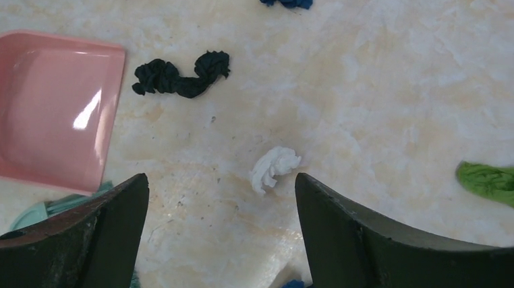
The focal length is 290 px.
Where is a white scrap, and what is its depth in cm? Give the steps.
Pixel: (280, 161)
Edges: (251, 185), (293, 150)
Apparent span = sqrt((293 - 251)**2 + (185 - 150)**2) = 55 px
Actual span ~ 4.6 cm
Distance from the camera = focal length * actual span / apparent span = 290 * 4.6 / 55 = 24.3 cm
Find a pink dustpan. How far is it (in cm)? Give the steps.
Pixel: (37, 98)
Edges: (13, 178), (42, 33)
Apparent span = sqrt((42 - 13)**2 + (178 - 33)**2) = 148 px
Actual span ~ 14.2 cm
Distance from the camera = focal length * actual span / apparent span = 290 * 14.2 / 148 = 27.8 cm
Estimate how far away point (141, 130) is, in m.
0.277
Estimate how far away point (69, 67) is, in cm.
29.1
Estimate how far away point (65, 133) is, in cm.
28.3
